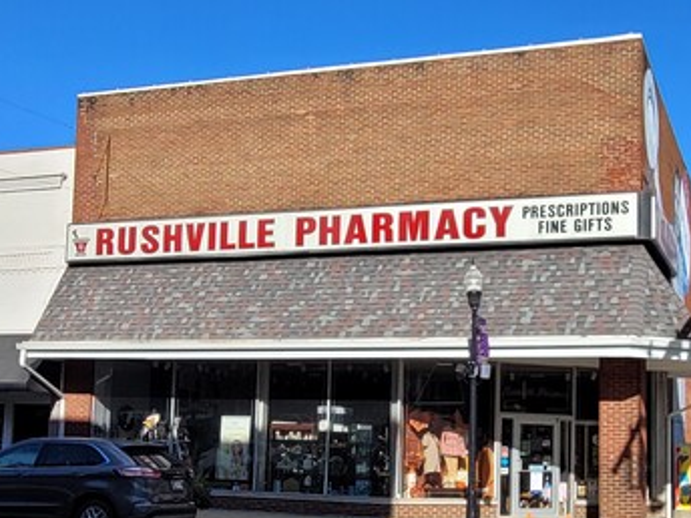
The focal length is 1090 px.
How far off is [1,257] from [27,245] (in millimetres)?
783

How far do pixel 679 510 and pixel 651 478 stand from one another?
2732 millimetres

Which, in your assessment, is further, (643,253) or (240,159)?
(240,159)

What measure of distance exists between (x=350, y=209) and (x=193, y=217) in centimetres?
391

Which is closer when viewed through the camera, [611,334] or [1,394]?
[611,334]

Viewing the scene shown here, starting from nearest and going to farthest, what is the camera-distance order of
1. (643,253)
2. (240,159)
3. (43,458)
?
(43,458)
(643,253)
(240,159)

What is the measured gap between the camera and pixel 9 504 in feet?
58.9

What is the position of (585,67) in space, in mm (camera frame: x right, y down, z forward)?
(4909, -3902, 22425)

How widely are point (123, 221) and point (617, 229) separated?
454 inches

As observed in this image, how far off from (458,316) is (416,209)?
2.90 m

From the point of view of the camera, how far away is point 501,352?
20.5 metres

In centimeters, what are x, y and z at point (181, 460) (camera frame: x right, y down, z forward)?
(-289, 357, 1911)

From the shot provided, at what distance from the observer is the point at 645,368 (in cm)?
2166

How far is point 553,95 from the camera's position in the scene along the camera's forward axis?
2257cm

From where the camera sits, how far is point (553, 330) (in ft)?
66.5

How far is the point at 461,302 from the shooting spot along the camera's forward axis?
21.6 m

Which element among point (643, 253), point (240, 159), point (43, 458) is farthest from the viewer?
point (240, 159)

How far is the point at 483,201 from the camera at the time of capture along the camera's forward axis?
22.6 meters

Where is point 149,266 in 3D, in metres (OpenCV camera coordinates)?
(-4.56, 0.18, 25.54)

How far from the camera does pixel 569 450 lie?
23.0 m

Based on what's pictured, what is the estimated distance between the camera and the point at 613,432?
2037 cm

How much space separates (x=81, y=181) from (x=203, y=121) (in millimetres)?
3461

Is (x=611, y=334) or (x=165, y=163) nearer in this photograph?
(x=611, y=334)
